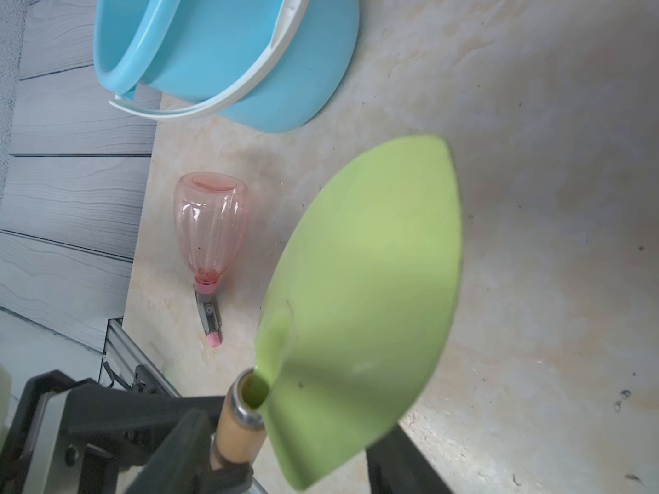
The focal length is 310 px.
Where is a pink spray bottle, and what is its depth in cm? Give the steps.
Pixel: (211, 226)
Edges: (212, 172), (212, 347)
Apparent size = 347 - 172 = 175 px
Actual size ≈ 20.0 cm
Depth = focal length · actual size / apparent size = 310 · 20.0 / 175 = 35.4 cm
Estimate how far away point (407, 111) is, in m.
0.25
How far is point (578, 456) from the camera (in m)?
0.16
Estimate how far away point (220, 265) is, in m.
0.36
